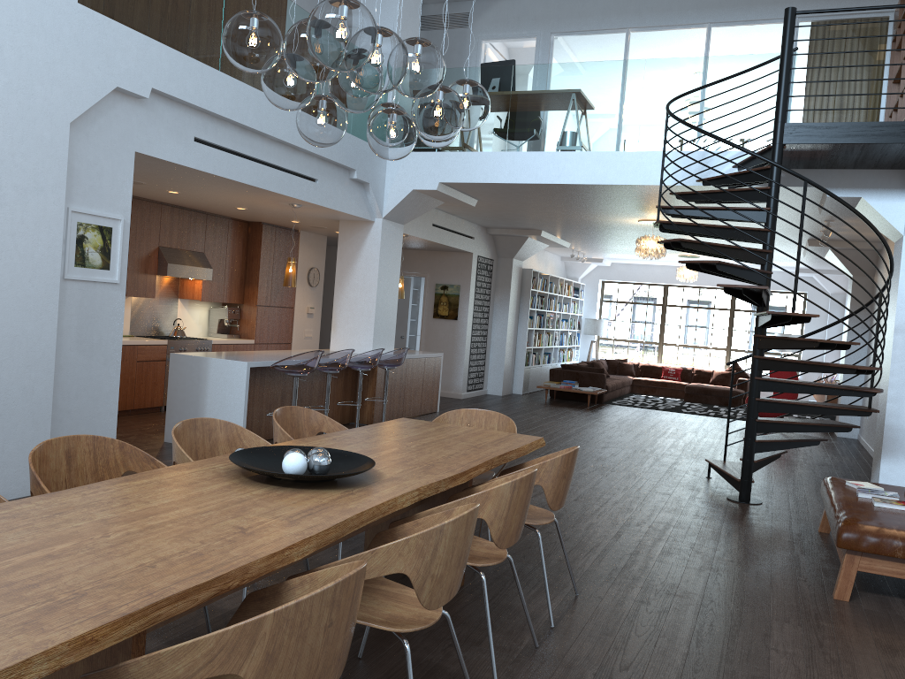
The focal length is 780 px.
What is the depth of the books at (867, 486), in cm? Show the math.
Endpoints: (845, 484), (882, 487)
Actual size ≈ 26.1 cm
Apparent size = √((882 - 845)² + (487 - 484)²) = 37 px
Depth = focal length × actual size / apparent size = 780 × 26.1 / 37 = 550.2 cm
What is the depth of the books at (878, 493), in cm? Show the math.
Endpoints: (856, 492), (899, 496)
Actual size ≈ 29.1 cm
Apparent size = √((899 - 856)² + (496 - 492)²) = 43 px
Depth = focal length × actual size / apparent size = 780 × 29.1 / 43 = 527.9 cm
